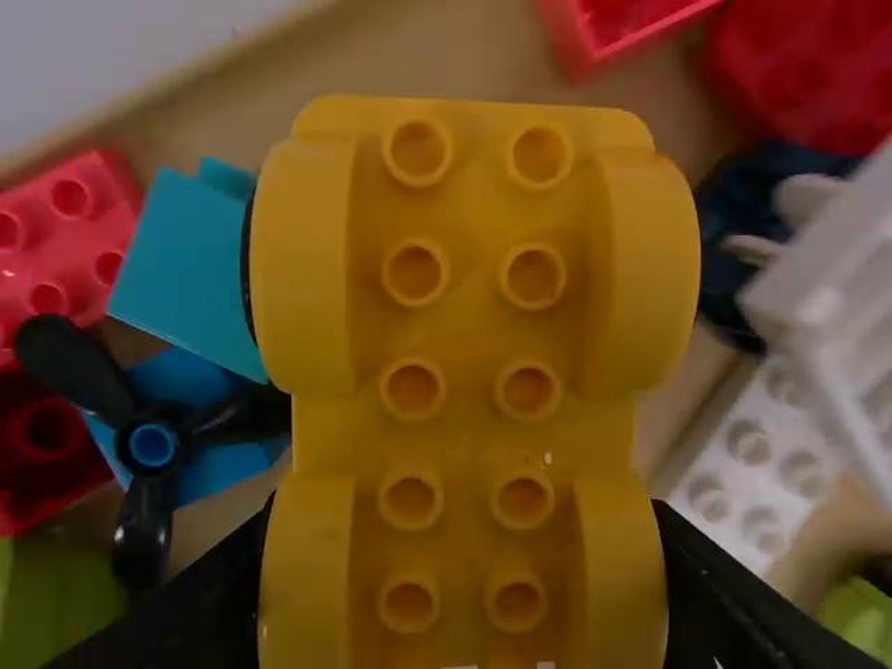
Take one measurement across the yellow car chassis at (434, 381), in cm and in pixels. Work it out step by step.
Physical span ≈ 5.0 cm
Endpoints: (273, 381), (658, 381)
Span in the image = 658 - 273 = 385 px
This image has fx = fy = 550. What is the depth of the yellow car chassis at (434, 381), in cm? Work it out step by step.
Distance = focal length * physical span / span in the image = 550 * 5.0 / 385 = 7.1 cm
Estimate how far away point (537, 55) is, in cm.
12.2
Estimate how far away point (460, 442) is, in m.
0.075
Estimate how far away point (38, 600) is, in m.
0.109
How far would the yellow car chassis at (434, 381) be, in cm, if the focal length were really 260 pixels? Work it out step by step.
Distance = focal length * physical span / span in the image = 260 * 5.0 / 385 = 3.4 cm
